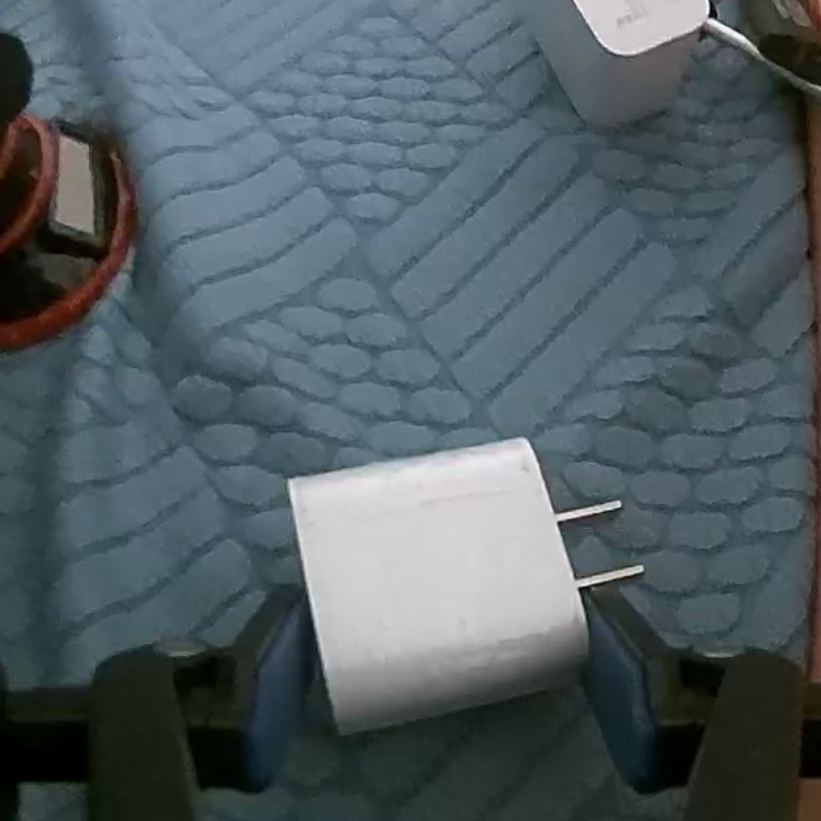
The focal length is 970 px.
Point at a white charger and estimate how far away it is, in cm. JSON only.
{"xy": [441, 591], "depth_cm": 13.2}
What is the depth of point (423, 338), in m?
0.234
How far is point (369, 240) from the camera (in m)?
0.248
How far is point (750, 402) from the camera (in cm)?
22.8
